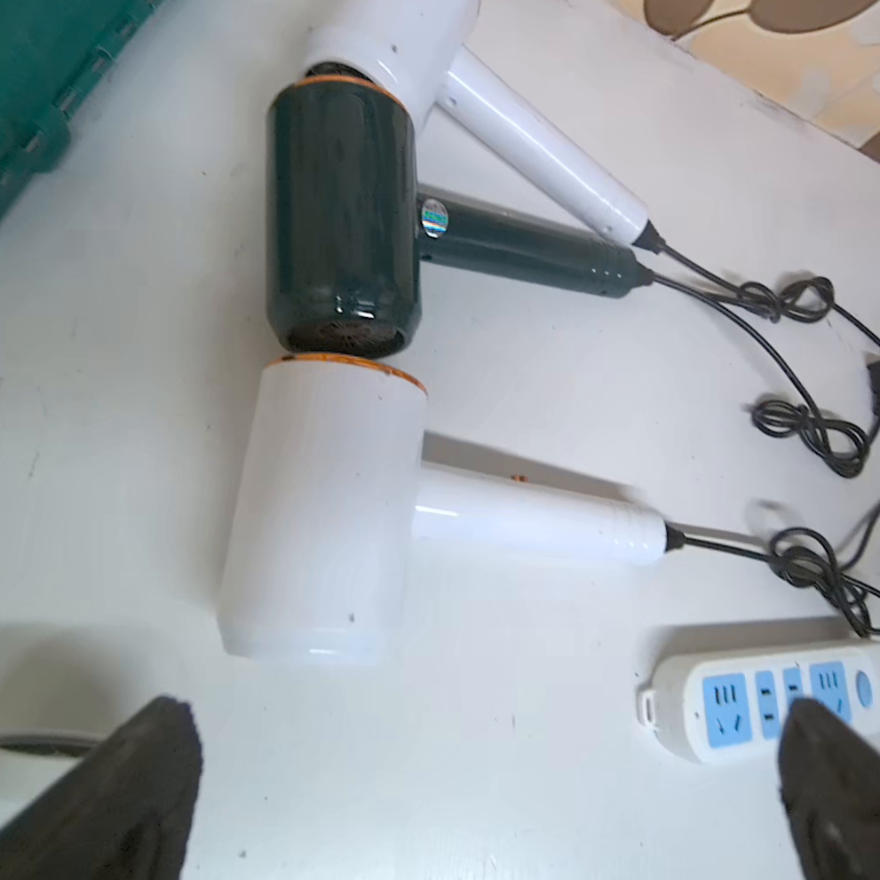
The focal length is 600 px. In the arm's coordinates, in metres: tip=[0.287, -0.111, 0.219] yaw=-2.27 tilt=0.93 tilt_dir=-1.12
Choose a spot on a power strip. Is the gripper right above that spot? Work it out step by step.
Power strip: pixel (717, 698)
Spot straight below the gripper: (295, 669)
Offset right in the image ~ 0.239 m
Offset up in the image ~ -0.024 m
Image right, in the arm's axes = (cos(yaw), sin(yaw)) = (cos(-2.27), sin(-2.27)) = (-0.644, -0.765)
Image up, in the arm's axes = (-sin(yaw), cos(yaw)) = (0.765, -0.644)
Move = offset right * image right + offset up * image up = 0.239 * (-0.644, -0.765) + (-0.024) * (0.765, -0.644) = (-0.172, -0.167) m
Goal = tip + move = (0.287, -0.111) + (-0.172, -0.167) = (0.115, -0.278) m
Distance to move = sqrt((-0.172)**2 + (-0.167)**2) = 0.240 m
Lined up (within 0.02 m)? 0.240 >= 0.02, so no
